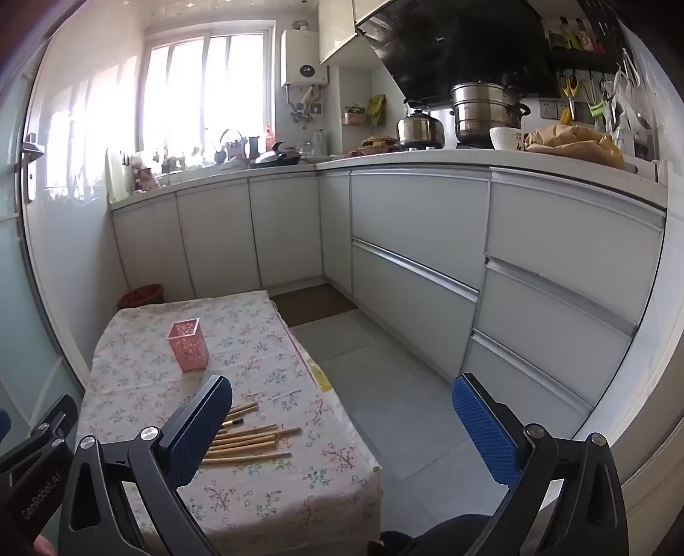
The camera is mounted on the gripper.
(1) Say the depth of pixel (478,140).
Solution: about 69.4 centimeters
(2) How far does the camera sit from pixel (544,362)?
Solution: about 48.1 centimeters
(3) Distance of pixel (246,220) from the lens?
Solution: about 132.2 centimeters
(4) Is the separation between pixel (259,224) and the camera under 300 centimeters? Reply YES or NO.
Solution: YES
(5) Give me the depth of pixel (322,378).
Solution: about 53.4 centimeters
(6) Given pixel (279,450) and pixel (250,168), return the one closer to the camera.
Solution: pixel (279,450)
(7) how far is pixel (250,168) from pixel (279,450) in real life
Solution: about 163.0 centimeters
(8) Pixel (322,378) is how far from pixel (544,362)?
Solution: about 52.8 centimeters
